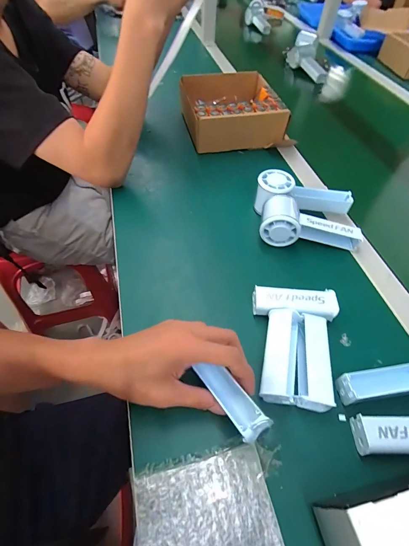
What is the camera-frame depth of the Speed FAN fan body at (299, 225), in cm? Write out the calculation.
Edges: (259, 228), (362, 233)
Actual span parallel to the image plane ≈ 15.4 cm
Span in the image = √((362 - 259)² + (233 - 228)²) = 103 px
Focal length ≈ 290 px
Depth = focal length × actual span / span in the image = 290 × 15.4 / 103 = 43.4 cm
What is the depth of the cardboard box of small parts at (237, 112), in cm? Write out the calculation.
Edges: (181, 112), (290, 112)
Actual span parallel to the image plane ≈ 23.8 cm
Span in the image = 290 - 181 = 109 px
Depth = focal length × actual span / span in the image = 290 × 23.8 / 109 = 63.3 cm
